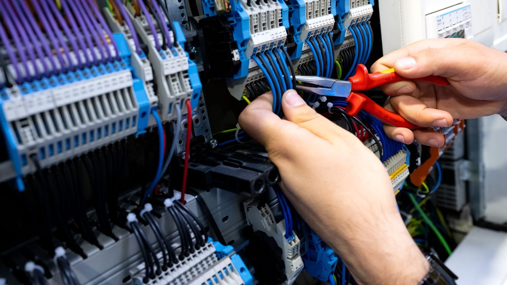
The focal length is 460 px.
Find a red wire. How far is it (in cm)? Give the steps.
Pixel: (186, 149)
Opposite edges: (183, 203), (189, 100)
Apparent span = √((189 - 183)² + (203 - 100)²) = 103 px
True span ≈ 10.1 cm
Depth = focal length × true span / apparent span = 460 × 10.1 / 103 = 45.1 cm
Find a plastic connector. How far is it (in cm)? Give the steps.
Pixel: (278, 233)
Opposite edges: (249, 200), (300, 271)
Apparent span = √((300 - 249)² + (271 - 200)²) = 87 px
True span ≈ 9.7 cm
Depth = focal length × true span / apparent span = 460 × 9.7 / 87 = 51.3 cm
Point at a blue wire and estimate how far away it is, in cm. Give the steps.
Pixel: (160, 155)
Opposite edges: (143, 203), (155, 110)
Apparent span = √((155 - 143)² + (203 - 110)²) = 94 px
True span ≈ 8.7 cm
Depth = focal length × true span / apparent span = 460 × 8.7 / 94 = 42.6 cm
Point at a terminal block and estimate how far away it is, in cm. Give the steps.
Pixel: (202, 269)
Opposite edges: (132, 275), (244, 265)
Apparent span = √((244 - 132)² + (275 - 265)²) = 112 px
True span ≈ 10.8 cm
Depth = focal length × true span / apparent span = 460 × 10.8 / 112 = 44.4 cm
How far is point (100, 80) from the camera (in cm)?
37.3
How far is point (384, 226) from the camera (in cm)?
43.1
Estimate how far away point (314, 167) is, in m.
0.426
